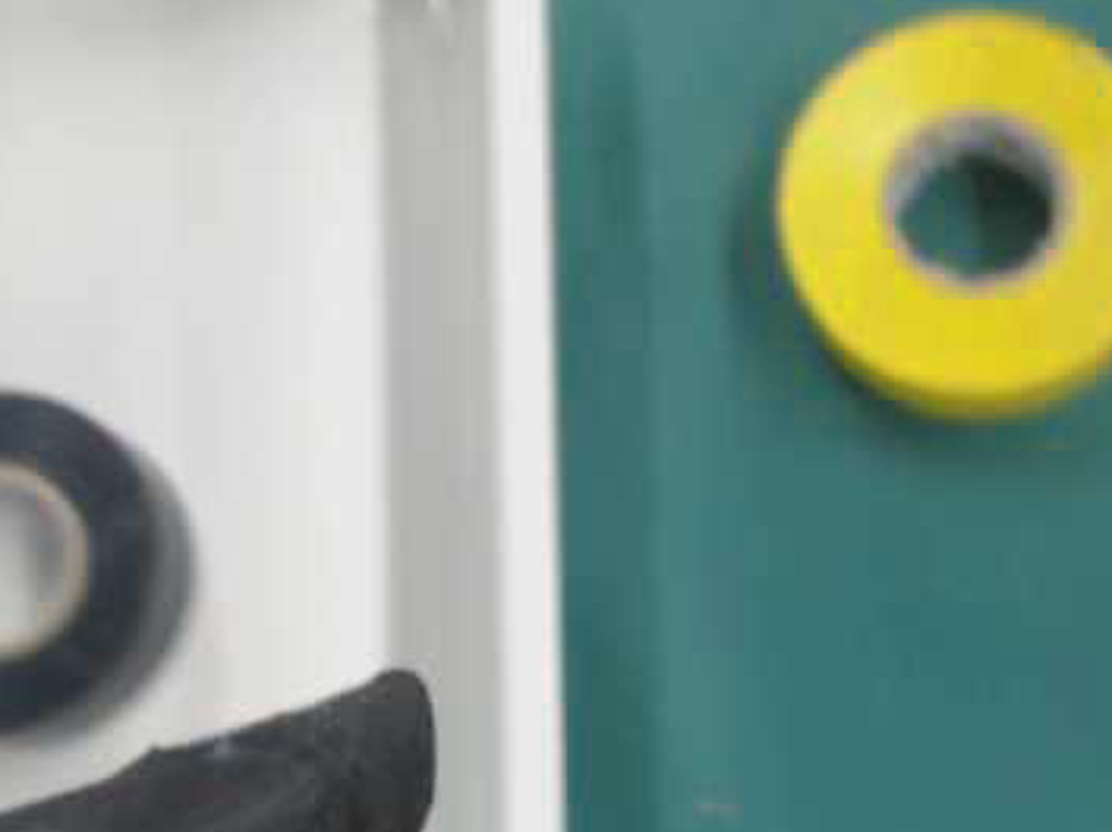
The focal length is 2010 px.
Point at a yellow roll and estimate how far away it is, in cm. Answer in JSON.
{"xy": [1006, 86], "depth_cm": 38.4}
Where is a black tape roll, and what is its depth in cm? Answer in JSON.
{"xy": [20, 445], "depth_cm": 38.4}
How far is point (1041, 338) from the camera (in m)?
0.376
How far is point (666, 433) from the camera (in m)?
0.398
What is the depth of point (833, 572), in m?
0.392
